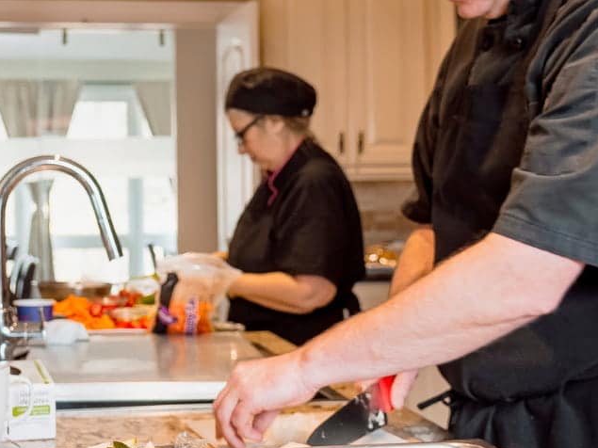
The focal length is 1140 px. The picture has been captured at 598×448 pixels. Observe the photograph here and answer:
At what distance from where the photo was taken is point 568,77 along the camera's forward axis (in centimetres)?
134

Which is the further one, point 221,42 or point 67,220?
point 67,220

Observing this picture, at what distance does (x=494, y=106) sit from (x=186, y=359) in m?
0.96

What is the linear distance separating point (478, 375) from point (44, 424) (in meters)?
0.63

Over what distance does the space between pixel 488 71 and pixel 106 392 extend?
2.82ft

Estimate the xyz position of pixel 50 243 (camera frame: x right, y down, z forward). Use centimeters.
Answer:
(-182, 14, 857)

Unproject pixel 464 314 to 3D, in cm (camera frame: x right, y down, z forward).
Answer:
(19, 10, 129)

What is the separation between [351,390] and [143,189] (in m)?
7.55

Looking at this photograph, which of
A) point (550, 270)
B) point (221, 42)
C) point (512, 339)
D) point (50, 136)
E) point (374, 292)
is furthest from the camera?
point (50, 136)

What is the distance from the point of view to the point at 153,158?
9.54 metres

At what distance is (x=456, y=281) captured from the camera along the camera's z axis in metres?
1.29

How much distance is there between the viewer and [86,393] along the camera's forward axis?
1985 mm

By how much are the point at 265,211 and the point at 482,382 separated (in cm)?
183

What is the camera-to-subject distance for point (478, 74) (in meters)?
1.66

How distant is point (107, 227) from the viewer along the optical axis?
184cm

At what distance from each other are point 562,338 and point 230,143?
4287 millimetres

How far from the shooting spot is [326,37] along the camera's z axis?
18.2 ft

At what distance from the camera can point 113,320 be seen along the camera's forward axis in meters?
2.94

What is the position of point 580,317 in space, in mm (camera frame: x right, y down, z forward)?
(363, 121, 1461)

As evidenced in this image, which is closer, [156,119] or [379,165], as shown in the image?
[379,165]

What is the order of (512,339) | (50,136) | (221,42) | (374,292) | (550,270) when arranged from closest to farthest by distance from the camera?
(550,270) < (512,339) < (374,292) < (221,42) < (50,136)

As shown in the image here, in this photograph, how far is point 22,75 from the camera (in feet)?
31.5

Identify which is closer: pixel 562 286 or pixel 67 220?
pixel 562 286
